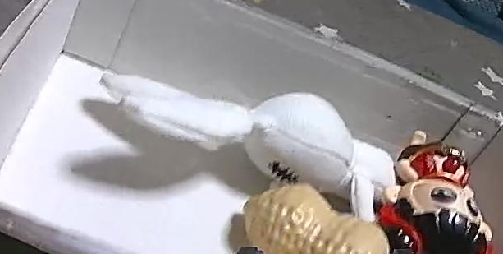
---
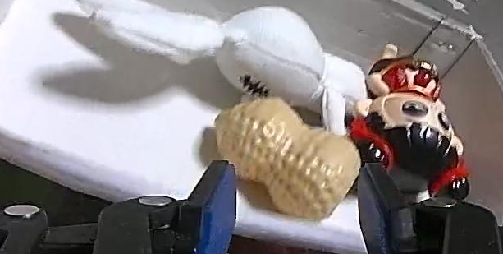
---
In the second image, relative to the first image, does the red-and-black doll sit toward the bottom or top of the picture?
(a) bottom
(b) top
(b)

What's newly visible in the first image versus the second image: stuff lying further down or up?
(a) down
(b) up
(b)

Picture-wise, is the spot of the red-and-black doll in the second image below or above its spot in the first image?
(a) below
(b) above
(b)

